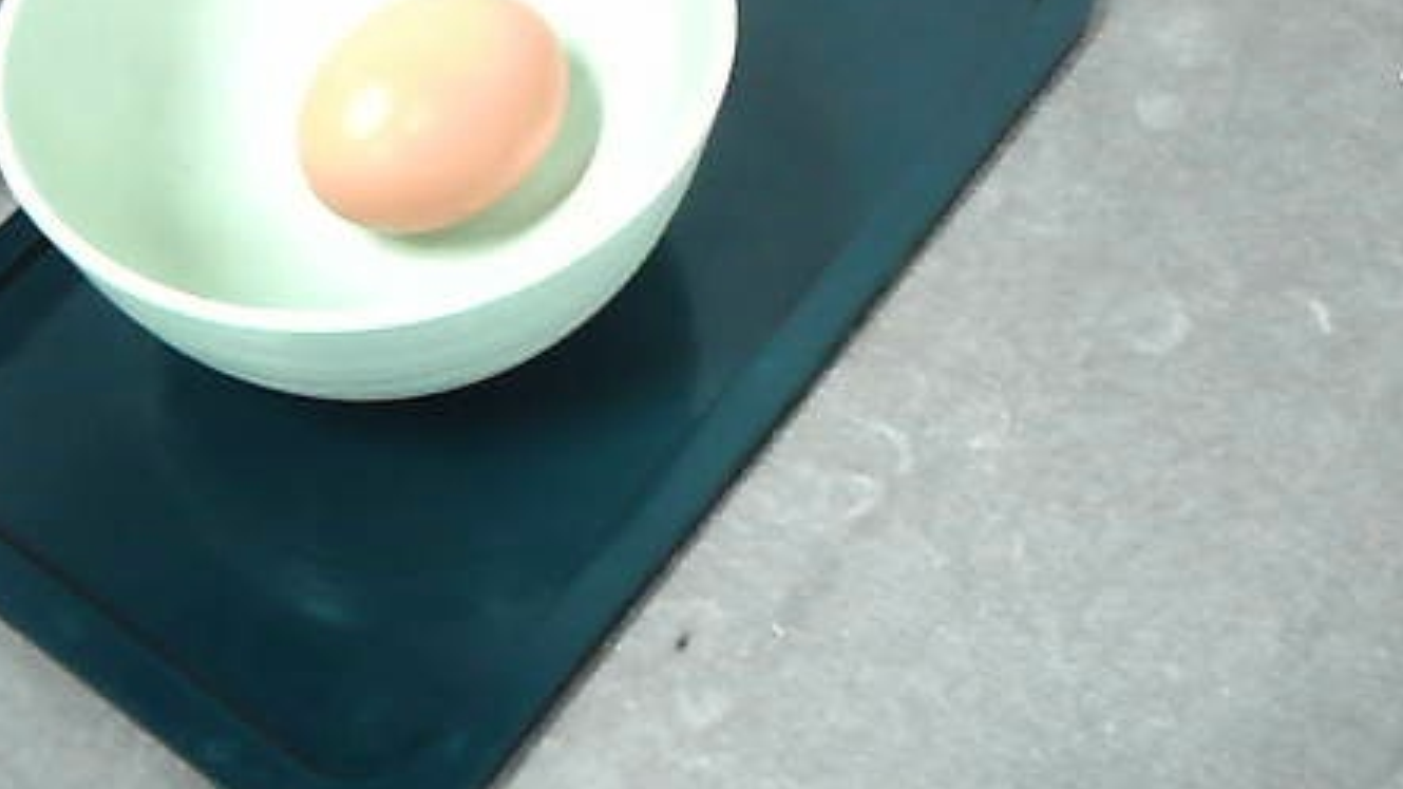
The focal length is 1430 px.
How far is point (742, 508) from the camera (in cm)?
27.9
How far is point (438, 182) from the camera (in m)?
0.275
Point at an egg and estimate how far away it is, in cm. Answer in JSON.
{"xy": [429, 109], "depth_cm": 27.3}
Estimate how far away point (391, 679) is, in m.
0.266
